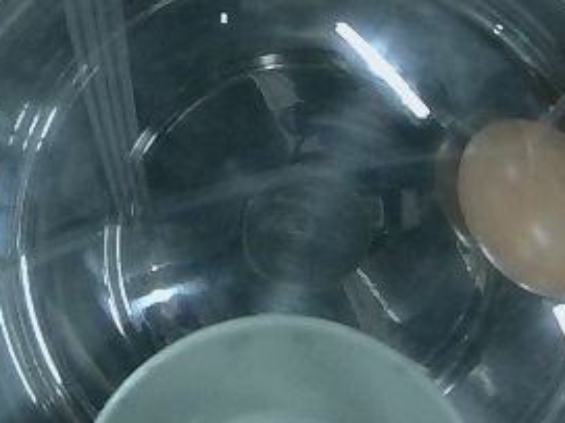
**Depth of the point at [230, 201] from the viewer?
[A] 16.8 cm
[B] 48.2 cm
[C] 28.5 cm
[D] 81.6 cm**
C

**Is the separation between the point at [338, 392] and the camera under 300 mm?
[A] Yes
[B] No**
A

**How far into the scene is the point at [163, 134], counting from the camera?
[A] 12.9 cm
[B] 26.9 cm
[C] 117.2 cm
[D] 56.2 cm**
B

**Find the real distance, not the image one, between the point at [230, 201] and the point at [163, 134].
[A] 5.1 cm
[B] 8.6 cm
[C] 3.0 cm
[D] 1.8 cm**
C

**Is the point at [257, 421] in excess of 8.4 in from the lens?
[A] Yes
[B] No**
B

